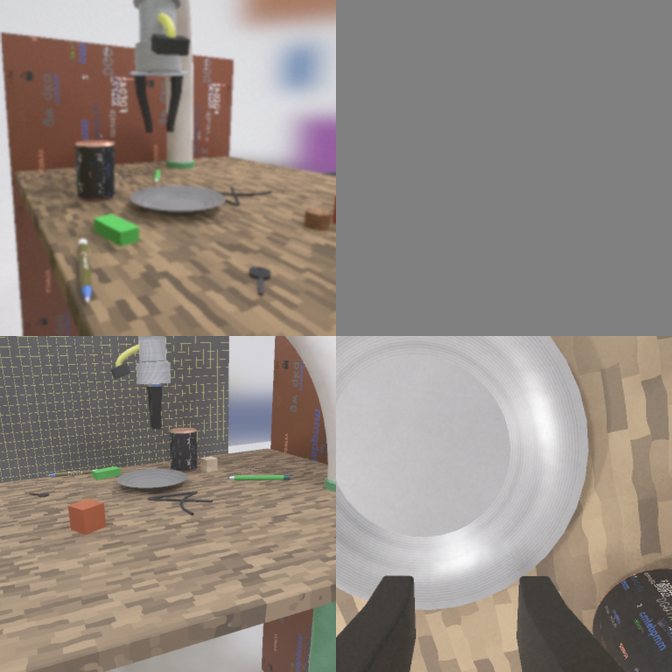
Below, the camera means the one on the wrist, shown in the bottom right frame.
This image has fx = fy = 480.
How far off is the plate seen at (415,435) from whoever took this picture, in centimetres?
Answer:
24.7 cm
